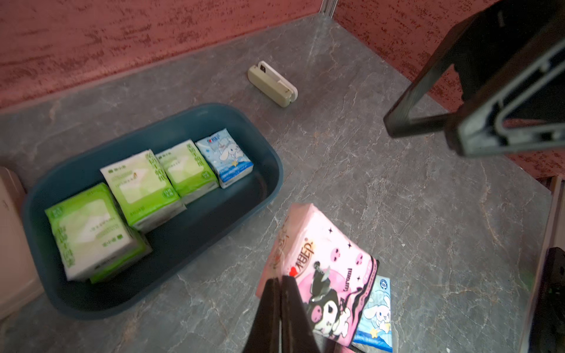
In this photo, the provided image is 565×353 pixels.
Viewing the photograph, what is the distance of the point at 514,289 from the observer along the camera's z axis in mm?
314

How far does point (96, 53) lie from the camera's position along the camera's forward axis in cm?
34.6

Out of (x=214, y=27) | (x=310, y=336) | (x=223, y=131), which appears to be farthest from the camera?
(x=214, y=27)

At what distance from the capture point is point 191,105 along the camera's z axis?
0.358 metres

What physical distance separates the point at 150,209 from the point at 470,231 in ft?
1.625

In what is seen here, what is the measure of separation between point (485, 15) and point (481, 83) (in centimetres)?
3.5

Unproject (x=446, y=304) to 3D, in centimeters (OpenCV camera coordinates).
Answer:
(23.8, 17.4, 28.4)

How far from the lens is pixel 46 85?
329 millimetres

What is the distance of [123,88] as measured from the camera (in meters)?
0.347

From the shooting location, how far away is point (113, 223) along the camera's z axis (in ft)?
0.649

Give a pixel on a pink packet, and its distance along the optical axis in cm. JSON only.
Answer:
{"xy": [324, 263], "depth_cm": 10.8}

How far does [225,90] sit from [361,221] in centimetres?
33.4

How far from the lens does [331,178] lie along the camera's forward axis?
0.345m

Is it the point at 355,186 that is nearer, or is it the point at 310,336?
the point at 310,336

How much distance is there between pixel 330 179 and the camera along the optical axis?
34.3 cm

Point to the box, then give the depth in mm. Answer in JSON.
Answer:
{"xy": [196, 235], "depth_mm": 260}

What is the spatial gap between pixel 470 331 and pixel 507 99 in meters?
0.352

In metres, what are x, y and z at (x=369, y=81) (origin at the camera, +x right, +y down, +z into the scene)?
(0.220, -0.217, 0.493)

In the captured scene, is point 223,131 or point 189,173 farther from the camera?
point 223,131
